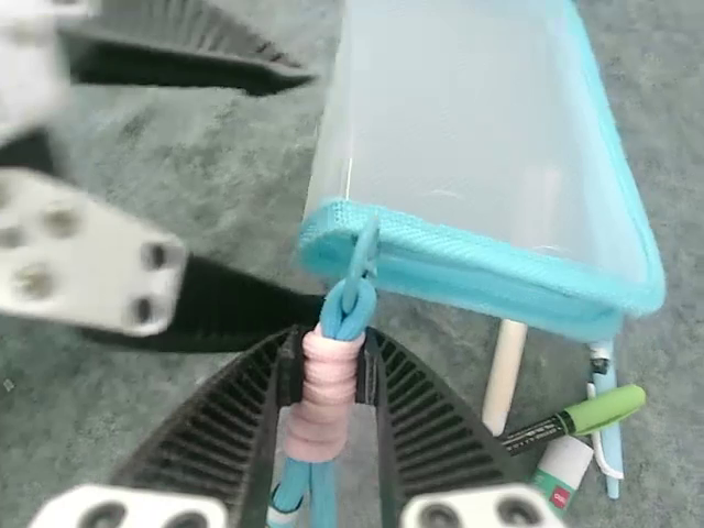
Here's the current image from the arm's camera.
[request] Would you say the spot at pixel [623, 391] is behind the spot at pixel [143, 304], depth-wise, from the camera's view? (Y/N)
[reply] Y
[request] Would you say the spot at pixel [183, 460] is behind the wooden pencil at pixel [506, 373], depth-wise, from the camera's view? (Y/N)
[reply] N
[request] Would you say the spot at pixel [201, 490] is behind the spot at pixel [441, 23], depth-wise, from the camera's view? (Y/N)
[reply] N
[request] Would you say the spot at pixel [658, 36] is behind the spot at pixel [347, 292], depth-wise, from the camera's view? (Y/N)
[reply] Y
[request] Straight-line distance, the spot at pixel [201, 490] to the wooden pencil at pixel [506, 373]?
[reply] approx. 19.8 cm
